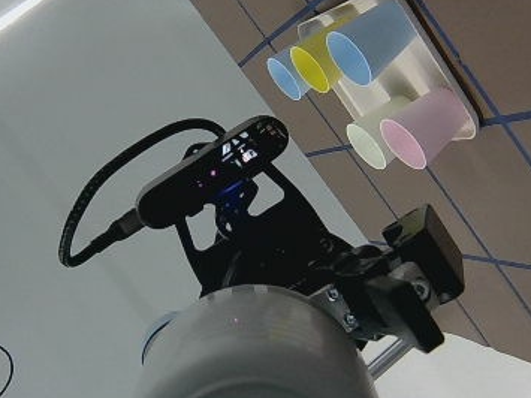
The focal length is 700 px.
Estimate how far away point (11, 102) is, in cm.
247.0
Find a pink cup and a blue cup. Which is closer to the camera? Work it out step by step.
Pink cup: pixel (431, 120), depth ~ 82.5 cm
Blue cup: pixel (281, 68), depth ~ 103.6 cm
Depths: 82.5 < 103.6
Closer: pink cup
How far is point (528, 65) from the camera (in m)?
0.699
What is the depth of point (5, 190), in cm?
247.5
